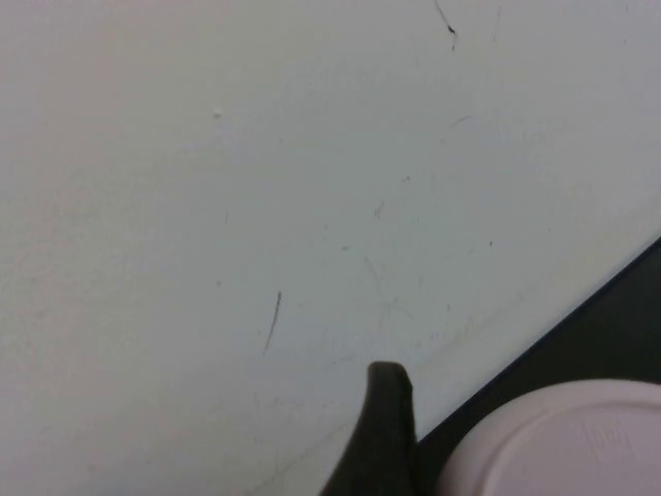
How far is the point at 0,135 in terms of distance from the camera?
176 mm

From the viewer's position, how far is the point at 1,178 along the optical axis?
0.584 ft
